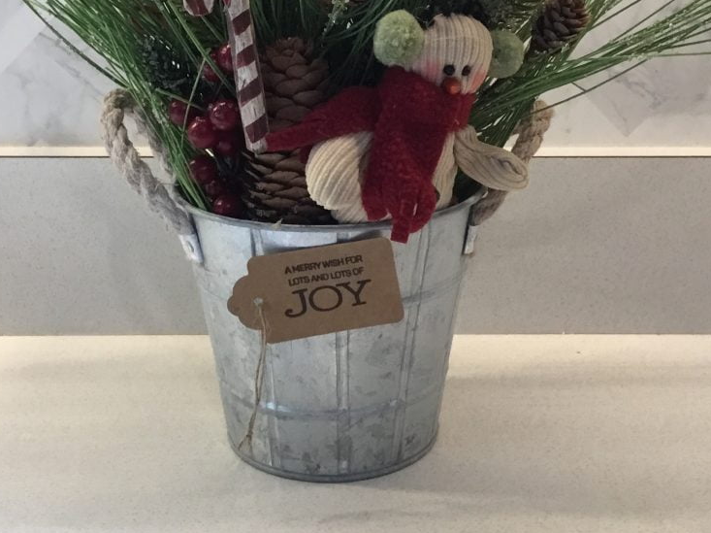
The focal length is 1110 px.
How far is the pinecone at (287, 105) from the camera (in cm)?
56.4
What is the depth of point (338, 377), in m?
0.633
